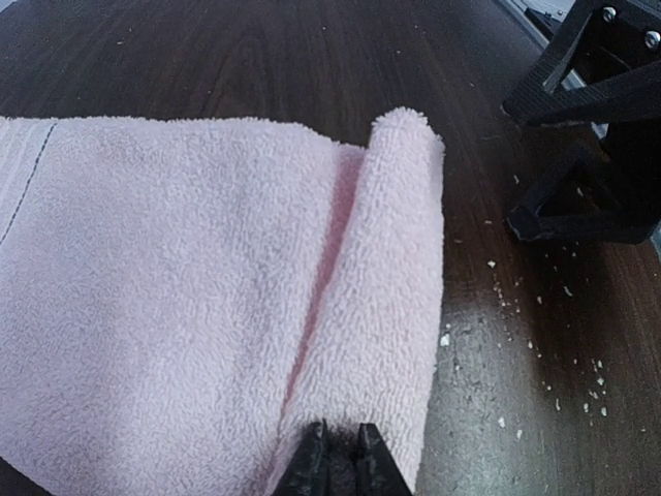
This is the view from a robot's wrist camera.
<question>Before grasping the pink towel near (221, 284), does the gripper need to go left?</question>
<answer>Yep.</answer>
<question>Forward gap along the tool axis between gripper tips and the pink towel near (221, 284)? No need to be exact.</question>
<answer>0.03 meters in the pointing direction.</answer>
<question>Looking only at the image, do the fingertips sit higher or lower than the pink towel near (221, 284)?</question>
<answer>The fingertips are lower in the image.</answer>
